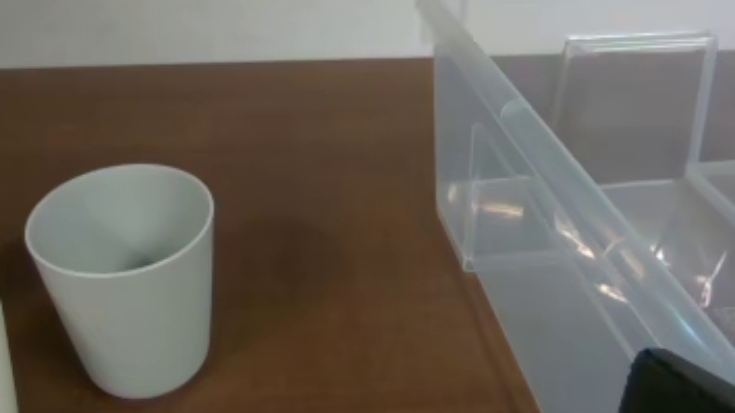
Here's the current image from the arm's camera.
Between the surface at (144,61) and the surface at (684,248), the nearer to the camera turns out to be the surface at (684,248).
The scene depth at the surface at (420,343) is 0.337 m.
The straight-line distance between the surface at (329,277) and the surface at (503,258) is 0.104 m.
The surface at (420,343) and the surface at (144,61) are 0.406 m apart.
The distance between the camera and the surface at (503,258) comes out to 0.312 m.
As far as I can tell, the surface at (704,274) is 0.380 m from the camera.
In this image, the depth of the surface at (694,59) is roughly 0.409 m.
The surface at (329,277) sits 0.374 m from the camera.
